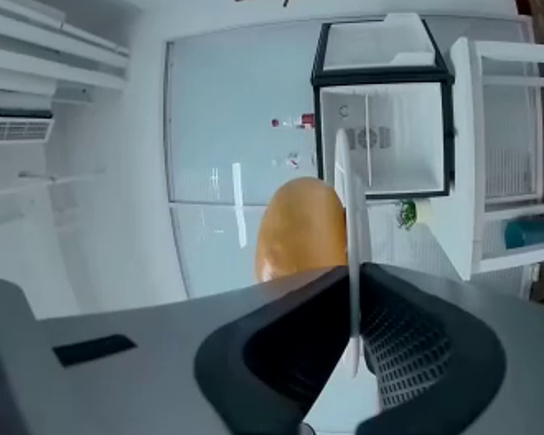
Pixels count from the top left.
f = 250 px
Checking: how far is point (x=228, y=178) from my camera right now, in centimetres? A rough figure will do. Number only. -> 154
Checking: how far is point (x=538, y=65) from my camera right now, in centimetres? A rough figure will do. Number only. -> 64
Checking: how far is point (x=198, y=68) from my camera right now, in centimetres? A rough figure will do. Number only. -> 140
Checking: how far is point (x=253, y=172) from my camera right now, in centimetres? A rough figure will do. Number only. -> 147
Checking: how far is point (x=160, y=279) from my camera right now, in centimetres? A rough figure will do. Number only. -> 202
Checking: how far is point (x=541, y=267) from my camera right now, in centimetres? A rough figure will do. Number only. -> 96
